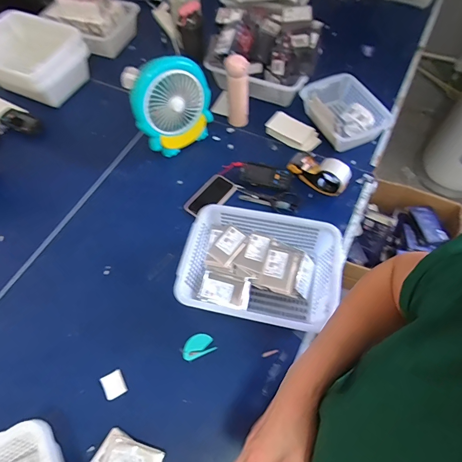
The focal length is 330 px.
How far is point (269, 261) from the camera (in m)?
0.74
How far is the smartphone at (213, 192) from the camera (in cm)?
96.6
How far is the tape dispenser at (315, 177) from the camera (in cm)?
94.3
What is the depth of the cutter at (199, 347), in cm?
76.9
